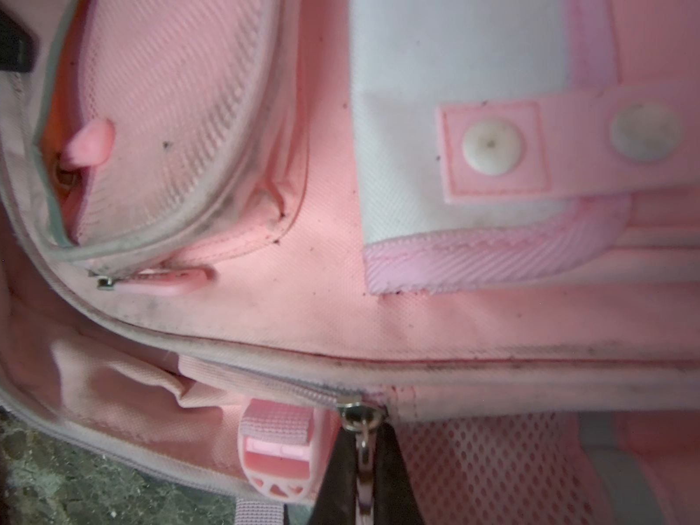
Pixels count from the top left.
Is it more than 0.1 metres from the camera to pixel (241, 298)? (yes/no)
no
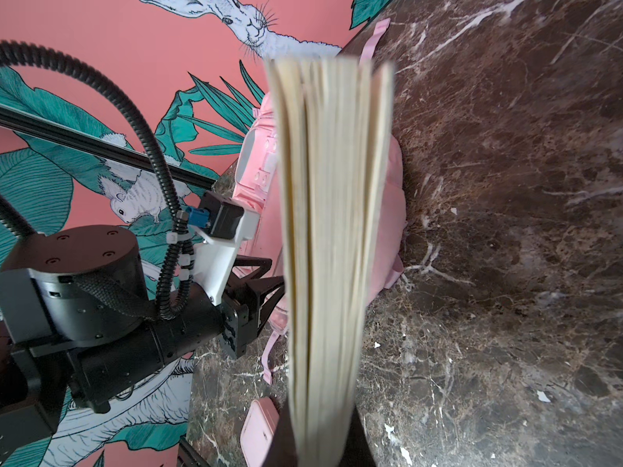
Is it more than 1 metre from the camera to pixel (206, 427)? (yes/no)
no
